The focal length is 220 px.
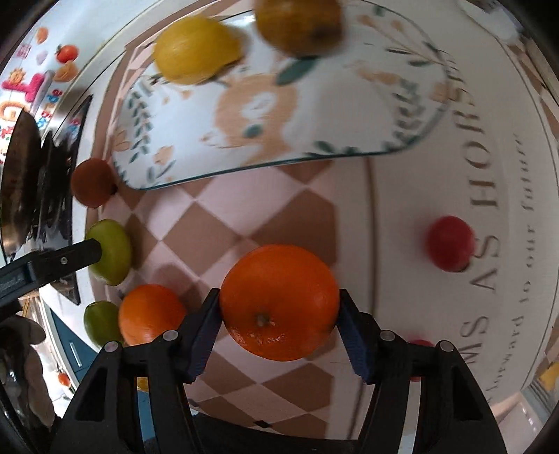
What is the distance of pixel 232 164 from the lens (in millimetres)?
117

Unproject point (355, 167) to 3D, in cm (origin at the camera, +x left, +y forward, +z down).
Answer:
(-4.8, 12.2, -4.3)

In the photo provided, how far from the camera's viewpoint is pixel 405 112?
0.10m

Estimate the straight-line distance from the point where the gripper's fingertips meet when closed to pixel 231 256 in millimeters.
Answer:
46

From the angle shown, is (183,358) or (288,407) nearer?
(183,358)

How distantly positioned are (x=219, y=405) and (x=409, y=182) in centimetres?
25.7

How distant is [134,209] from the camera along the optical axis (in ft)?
0.59

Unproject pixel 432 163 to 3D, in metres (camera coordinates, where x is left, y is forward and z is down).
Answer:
(-0.099, 0.107, -0.047)

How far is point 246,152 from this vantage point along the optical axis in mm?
123

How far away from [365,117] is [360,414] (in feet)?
0.73

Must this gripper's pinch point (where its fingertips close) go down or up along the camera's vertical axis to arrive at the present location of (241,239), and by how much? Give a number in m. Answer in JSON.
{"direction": "up", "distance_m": 0.035}

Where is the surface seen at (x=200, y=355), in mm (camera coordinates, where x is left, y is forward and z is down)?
(30, 70, 45)

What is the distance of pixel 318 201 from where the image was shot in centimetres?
13.1

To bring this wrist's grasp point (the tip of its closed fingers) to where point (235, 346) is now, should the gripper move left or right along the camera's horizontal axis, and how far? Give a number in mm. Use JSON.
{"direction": "left", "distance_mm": 35}

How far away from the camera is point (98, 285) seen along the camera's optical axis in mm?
214

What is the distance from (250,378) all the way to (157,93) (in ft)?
0.92

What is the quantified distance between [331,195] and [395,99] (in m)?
0.08

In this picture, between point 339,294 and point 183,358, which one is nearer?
point 183,358

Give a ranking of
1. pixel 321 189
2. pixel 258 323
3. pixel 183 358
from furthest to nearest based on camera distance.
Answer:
pixel 321 189 → pixel 258 323 → pixel 183 358

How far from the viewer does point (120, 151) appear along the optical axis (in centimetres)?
15.2

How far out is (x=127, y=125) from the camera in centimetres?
15.4

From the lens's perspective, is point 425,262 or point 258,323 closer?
point 258,323

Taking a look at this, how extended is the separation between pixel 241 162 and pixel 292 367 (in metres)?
0.15

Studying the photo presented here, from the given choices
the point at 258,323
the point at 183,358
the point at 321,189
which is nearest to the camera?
the point at 183,358

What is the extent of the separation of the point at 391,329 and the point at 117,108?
387mm

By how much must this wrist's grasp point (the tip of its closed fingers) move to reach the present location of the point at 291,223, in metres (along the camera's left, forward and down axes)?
(-0.007, 0.007, -0.045)

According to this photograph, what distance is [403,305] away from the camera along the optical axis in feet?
0.39
